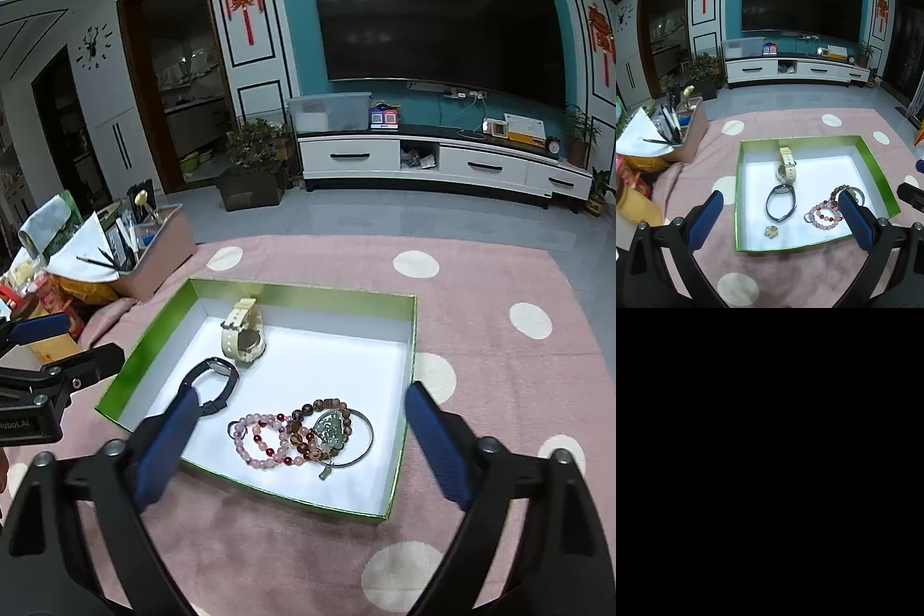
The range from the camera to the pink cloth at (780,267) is 0.19m.
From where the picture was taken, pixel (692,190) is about 0.29m away.
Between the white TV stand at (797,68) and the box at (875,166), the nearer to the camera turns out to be the box.
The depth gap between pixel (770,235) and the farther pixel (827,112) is 0.26m.
